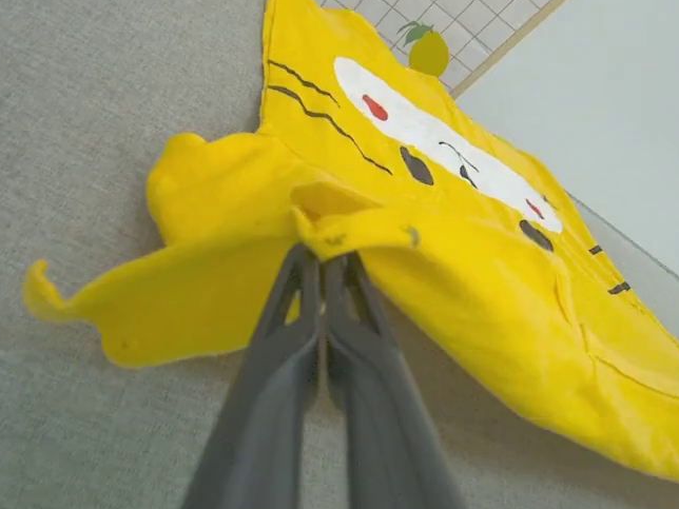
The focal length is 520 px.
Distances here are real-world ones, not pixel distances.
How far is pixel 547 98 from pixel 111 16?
1147mm

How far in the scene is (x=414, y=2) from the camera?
0.86m

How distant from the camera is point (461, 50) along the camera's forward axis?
923 millimetres

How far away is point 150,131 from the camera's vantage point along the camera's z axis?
0.21 m

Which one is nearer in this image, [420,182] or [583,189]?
[420,182]

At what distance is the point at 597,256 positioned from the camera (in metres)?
0.46

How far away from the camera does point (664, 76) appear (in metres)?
1.13

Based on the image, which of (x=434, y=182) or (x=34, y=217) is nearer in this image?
(x=34, y=217)

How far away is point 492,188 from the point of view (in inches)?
15.20

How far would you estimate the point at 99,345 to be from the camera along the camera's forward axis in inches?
6.52

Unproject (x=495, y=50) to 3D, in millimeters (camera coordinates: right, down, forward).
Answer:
(278, -368, 920)

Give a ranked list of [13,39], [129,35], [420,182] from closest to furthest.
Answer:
[13,39], [129,35], [420,182]

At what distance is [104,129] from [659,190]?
1.49 meters

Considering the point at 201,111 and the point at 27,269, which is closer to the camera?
the point at 27,269

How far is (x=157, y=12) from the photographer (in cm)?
25.7

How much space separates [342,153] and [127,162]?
119 mm

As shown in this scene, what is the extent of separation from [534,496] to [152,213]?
0.735ft

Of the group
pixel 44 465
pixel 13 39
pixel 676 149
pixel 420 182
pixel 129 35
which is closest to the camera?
pixel 44 465

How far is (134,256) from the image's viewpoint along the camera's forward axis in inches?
7.28

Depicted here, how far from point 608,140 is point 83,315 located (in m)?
1.36

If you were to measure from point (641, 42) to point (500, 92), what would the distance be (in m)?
0.29

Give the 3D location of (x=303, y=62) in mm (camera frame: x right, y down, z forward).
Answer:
(-22, -119, 310)

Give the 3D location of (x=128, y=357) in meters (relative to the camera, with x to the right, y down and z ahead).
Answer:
(-0.067, 0.033, 0.161)
